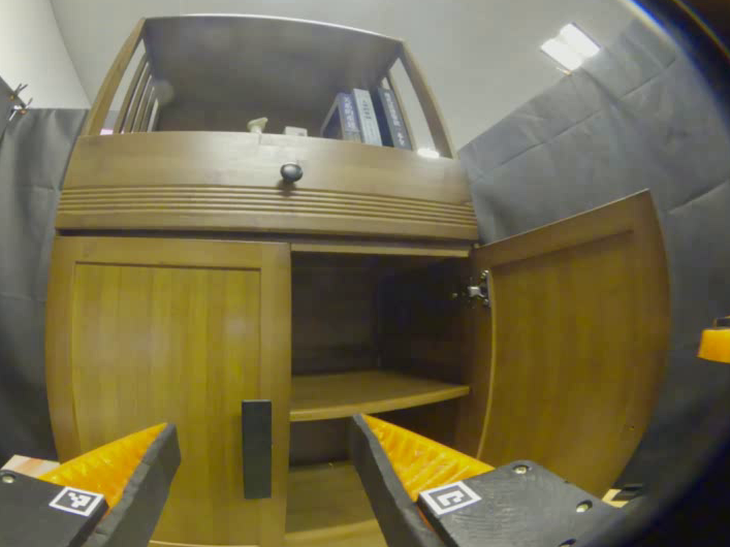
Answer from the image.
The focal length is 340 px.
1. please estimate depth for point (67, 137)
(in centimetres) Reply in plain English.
In camera coordinates, point (67, 137) has a depth of 74.9 centimetres.
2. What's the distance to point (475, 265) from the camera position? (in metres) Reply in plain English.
In camera coordinates, point (475, 265) has a depth of 0.496 metres.
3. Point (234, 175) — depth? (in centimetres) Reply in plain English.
Looking through the camera, point (234, 175) is about 37.6 centimetres away.
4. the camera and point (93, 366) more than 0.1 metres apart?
yep
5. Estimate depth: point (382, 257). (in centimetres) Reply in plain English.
Along the camera's viewing axis, point (382, 257) is 48.9 centimetres out.
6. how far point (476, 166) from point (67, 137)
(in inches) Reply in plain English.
The distance separating point (476, 166) and point (67, 137) is roughly 66.4 inches.
